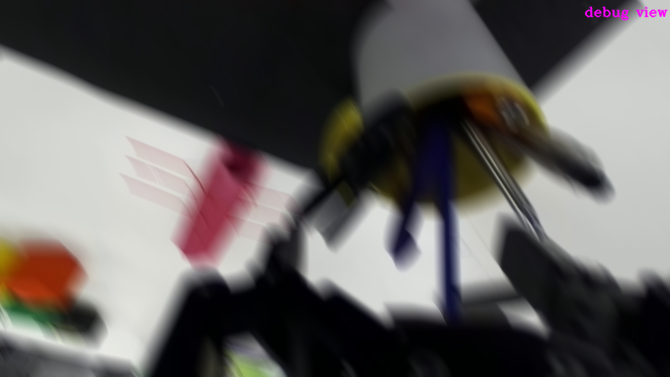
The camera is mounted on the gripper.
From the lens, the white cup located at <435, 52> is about 15.7 cm away.
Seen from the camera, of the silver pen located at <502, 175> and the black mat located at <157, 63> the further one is the black mat.
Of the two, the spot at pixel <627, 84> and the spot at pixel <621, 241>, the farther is the spot at pixel <621, 241>.
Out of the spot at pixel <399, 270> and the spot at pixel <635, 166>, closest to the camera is the spot at pixel <635, 166>.
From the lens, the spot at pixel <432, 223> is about 36.2 cm away.
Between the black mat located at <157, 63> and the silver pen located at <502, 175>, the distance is 22.7 cm.
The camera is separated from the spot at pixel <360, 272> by 43.7 cm.
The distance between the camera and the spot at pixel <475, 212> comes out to 34.6 cm.
